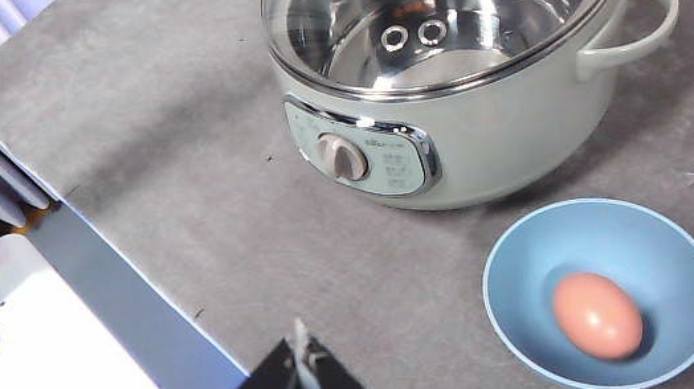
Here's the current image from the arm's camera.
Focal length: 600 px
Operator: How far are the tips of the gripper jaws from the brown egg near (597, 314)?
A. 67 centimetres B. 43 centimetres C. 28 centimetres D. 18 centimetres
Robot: C
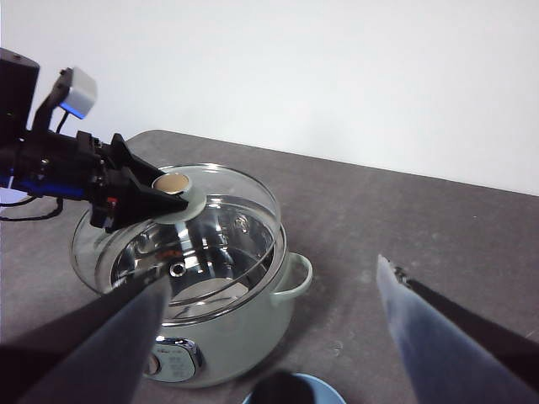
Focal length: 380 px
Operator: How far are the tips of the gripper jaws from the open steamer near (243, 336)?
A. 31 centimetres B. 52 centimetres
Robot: A
